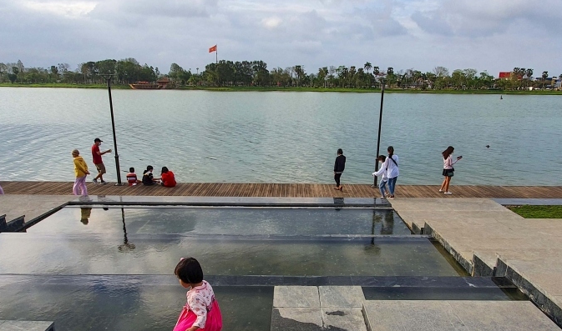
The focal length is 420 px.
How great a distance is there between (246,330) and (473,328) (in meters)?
3.02

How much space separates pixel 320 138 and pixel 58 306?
35.9m

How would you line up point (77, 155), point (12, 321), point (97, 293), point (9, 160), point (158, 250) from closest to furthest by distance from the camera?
point (12, 321)
point (97, 293)
point (158, 250)
point (77, 155)
point (9, 160)

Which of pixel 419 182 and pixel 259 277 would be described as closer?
pixel 259 277

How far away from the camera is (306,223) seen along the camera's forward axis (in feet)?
36.1

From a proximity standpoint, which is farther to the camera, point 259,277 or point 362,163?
point 362,163

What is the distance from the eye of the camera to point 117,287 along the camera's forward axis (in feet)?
22.4

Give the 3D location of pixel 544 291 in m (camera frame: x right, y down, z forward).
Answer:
(3.86, 1.88, 6.24)

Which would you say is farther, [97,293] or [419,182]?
[419,182]

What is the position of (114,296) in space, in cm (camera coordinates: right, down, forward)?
(-268, 212, 653)

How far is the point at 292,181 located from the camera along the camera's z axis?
23.2 meters

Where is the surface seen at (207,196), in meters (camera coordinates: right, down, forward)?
(-2.62, 1.13, 14.72)

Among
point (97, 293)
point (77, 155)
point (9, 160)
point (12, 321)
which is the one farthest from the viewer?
point (9, 160)

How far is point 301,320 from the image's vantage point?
582cm

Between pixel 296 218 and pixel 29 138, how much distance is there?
123ft

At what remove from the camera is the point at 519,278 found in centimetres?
686

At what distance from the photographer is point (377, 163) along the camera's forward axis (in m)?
17.1

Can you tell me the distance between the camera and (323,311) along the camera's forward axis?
20.0 ft

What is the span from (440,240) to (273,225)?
13.1 ft

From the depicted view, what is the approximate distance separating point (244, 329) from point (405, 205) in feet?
27.7

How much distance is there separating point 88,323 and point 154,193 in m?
10.00

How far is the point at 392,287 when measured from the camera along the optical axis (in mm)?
6941

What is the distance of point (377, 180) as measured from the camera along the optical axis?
1831 centimetres
